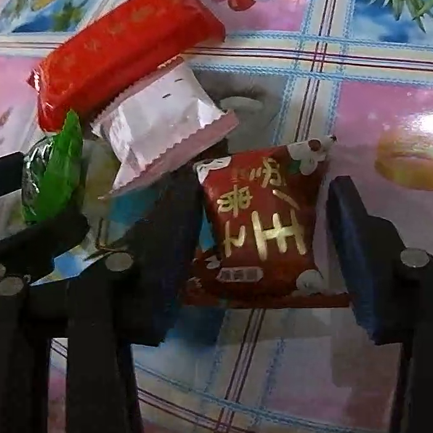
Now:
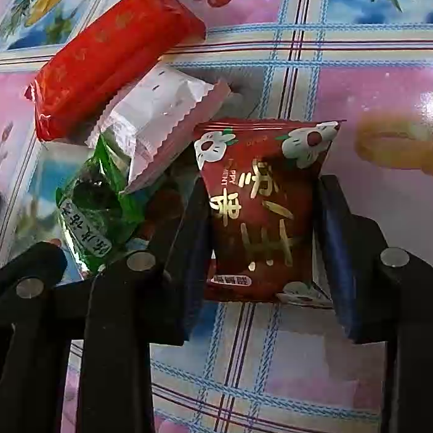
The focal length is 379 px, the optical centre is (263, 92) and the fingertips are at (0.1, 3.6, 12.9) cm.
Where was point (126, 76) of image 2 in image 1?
[139, 71]
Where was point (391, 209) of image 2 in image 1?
[408, 227]
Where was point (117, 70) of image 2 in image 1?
[131, 64]
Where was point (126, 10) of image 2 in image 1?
[144, 4]
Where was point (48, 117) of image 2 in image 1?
[53, 107]
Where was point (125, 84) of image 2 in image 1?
[137, 80]
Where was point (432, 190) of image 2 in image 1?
out of view
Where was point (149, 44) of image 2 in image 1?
[166, 40]
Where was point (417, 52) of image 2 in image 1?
out of view
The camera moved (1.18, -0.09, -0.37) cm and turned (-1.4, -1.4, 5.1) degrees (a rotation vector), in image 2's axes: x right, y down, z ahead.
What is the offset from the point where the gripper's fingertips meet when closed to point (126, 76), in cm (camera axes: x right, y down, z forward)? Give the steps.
Same point in image 1: (139, 71)
Lens distortion: too large to triangulate
Estimated depth ≈ 17.3 cm
Right of the camera ≈ -6.5 cm
Down from the camera ≈ -0.7 cm
Offset = (right, down, depth) - fingertips = (-6.5, -0.7, 17.3) - (0.1, 3.6, 12.9) = (-6.6, -4.3, 4.4) cm
Would closing now pinch that exact spot? no
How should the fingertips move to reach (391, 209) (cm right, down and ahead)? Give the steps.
Same point in image 1: (408, 227)
Lens distortion: too large to triangulate
Estimated depth ≈ 11.7 cm
Right of the camera ≈ 4.3 cm
Down from the camera ≈ 3.9 cm
Offset = (right, down, depth) - fingertips = (4.3, 3.9, 11.7) - (0.1, 3.6, 12.9) = (4.2, 0.3, -1.2) cm
Would closing now pinch that exact spot? maybe
